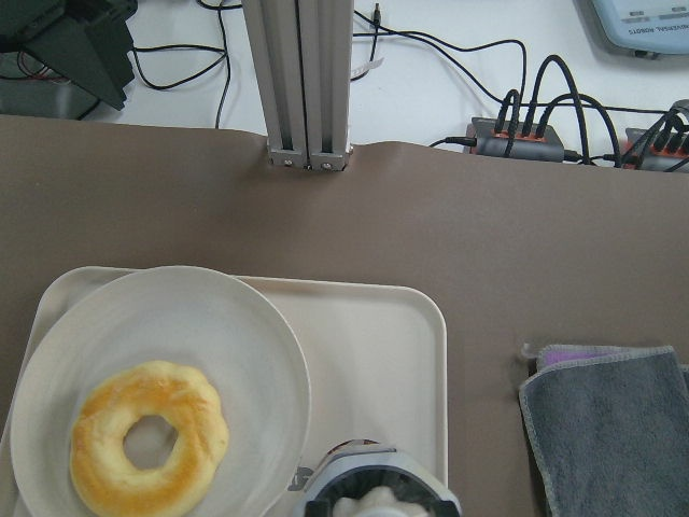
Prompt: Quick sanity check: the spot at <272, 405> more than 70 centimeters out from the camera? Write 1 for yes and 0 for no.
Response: 0

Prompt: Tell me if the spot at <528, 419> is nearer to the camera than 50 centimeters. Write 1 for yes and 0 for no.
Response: 1

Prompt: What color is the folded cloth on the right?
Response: Mostly blue-gray

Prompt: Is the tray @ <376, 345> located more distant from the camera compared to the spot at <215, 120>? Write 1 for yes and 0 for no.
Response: 0

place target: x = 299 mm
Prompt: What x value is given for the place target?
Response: The place target's x is 299 mm.

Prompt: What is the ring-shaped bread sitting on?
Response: It's on a round white plate.

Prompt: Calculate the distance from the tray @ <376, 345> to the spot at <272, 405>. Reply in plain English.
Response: ~8.8 centimeters

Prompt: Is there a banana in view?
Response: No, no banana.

